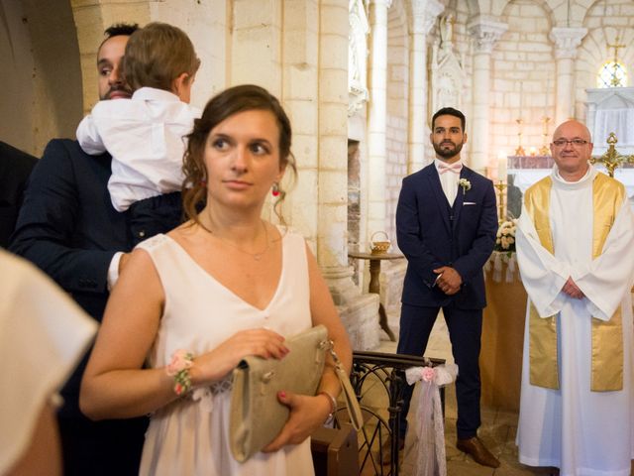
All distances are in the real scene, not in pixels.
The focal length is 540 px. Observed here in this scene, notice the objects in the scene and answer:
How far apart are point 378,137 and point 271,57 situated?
13.2 feet

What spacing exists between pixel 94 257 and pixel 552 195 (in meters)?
2.81

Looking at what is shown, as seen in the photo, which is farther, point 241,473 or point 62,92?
point 62,92

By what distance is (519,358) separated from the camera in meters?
4.06

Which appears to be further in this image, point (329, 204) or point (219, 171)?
point (329, 204)

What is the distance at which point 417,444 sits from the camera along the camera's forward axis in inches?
103

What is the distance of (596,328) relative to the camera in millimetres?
3096

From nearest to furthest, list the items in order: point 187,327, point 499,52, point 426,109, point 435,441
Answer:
point 187,327 → point 435,441 → point 426,109 → point 499,52

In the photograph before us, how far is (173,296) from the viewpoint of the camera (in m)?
1.21

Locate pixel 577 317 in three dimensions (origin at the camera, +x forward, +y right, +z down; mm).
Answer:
(3156, 1507, 462)

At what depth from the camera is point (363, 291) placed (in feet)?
26.0

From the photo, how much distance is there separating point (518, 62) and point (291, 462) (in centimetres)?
1293

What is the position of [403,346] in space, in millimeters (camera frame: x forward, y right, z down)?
(3389, 539, 675)

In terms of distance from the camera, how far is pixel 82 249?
1395 mm

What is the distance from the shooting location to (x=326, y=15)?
4938 mm

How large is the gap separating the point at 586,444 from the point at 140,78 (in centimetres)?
306

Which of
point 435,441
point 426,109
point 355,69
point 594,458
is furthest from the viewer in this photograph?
point 426,109

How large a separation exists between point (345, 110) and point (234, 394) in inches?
167

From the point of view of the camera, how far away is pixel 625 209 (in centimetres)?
315

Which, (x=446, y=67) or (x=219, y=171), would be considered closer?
(x=219, y=171)

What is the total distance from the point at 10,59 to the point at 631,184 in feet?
30.2

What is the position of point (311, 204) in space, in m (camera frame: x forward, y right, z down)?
(4.80, -0.05, -0.29)

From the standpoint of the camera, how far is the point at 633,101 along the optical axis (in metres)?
11.4
